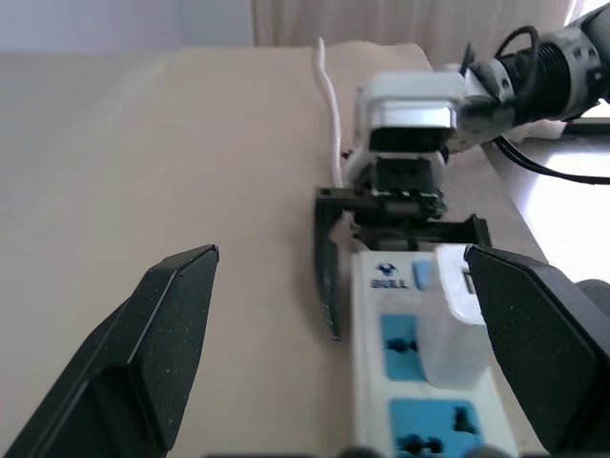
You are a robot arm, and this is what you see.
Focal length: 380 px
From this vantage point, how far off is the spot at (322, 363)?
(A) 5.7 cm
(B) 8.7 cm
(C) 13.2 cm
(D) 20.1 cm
D
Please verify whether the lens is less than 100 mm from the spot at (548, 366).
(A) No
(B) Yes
B
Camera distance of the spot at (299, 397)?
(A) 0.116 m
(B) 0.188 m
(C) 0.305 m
B
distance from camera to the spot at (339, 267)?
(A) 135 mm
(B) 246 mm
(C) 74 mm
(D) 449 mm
B
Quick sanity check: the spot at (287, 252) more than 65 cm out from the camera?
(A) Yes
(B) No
B
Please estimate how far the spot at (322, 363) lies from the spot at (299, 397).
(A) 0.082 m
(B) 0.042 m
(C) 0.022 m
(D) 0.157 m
C
